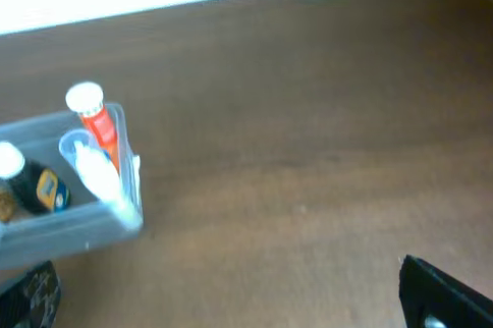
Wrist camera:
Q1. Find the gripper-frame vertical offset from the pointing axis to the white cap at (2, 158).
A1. 0.060 m down

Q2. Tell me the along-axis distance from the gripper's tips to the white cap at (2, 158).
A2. approx. 0.216 m

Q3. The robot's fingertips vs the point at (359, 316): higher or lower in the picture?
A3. higher

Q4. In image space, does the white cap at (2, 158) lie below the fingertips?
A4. no

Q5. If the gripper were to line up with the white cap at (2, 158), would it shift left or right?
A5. left

